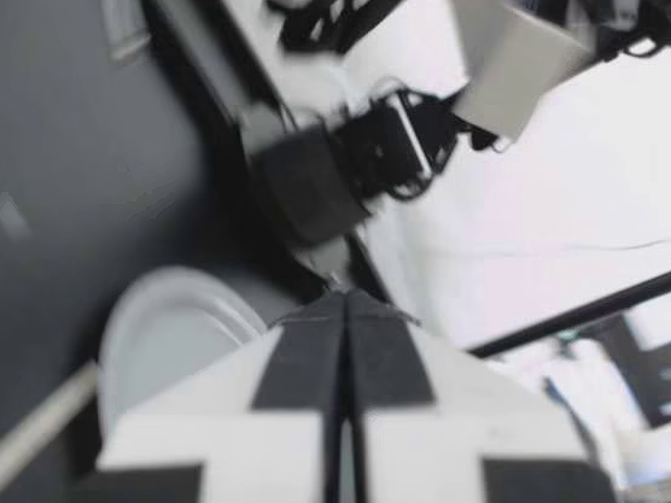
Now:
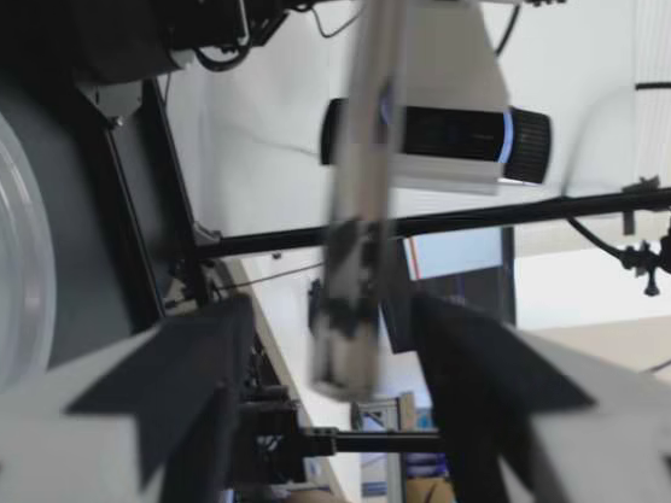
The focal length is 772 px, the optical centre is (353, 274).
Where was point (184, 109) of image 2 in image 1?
[384, 249]
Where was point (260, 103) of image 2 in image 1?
[450, 223]
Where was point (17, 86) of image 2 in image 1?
[247, 272]
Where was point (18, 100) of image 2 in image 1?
[251, 283]
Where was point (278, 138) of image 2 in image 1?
[475, 249]
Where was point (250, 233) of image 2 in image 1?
[474, 346]
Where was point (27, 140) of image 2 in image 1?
[265, 315]
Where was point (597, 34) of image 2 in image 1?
out of view
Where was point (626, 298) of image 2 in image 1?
out of view
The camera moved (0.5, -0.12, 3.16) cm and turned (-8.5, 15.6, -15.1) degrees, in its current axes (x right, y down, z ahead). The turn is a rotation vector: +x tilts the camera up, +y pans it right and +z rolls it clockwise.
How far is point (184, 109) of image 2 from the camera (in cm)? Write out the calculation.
Match in image 1: (384, 249)
Lens distortion: small
Corrected for the turn = (384, 249) rotated by (8.5, -15.6, 15.1) degrees = (193, 112)
Disparity in x = 193 - 184 = 9 px, too small to triangulate
Estimated depth ≈ 100.0 cm
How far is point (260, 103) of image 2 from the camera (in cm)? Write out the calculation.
Match in image 1: (450, 223)
Lens distortion: small
Corrected for the turn = (450, 223) rotated by (8.5, -15.6, 15.1) degrees = (266, 106)
Disparity in x = 266 - 260 = 6 px, too small to triangulate
Estimated depth ≈ 104.5 cm
